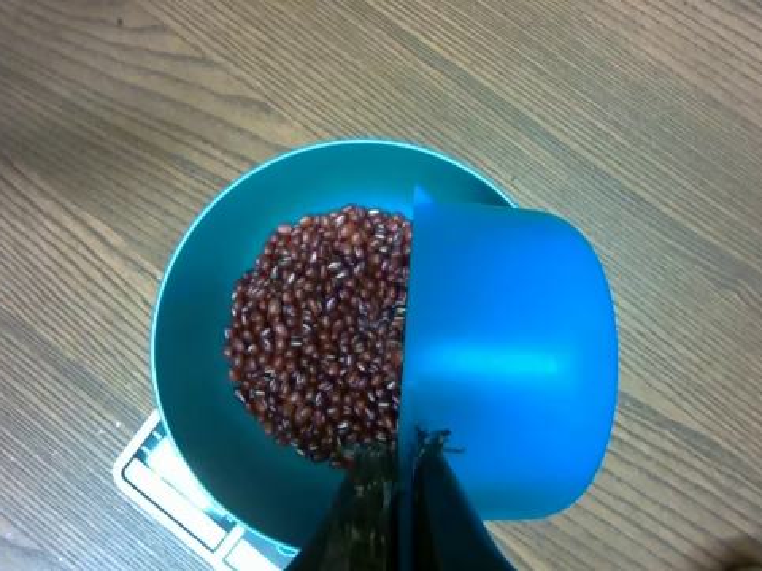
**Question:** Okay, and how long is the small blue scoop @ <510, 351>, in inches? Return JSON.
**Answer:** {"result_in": 2.8}

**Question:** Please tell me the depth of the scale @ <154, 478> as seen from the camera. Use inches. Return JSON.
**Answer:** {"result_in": 11.0}

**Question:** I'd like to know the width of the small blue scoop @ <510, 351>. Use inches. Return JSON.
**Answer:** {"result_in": 1.7}

